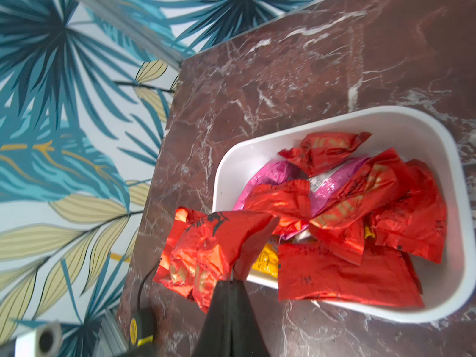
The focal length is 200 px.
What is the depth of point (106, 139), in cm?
53.4
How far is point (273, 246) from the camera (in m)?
0.233
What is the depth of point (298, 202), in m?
0.219
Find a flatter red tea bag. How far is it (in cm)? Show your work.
Pixel: (408, 223)
Edges: (401, 250), (427, 166)
Size in pixels = sqrt((427 - 401)^2 + (250 - 166)^2) = 88 px
Real size ≈ 7.3 cm
Depth = focal length * real size / size in pixels = 200 * 7.3 / 88 = 16.6 cm
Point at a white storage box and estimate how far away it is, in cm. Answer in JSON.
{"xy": [402, 128], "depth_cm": 18.7}
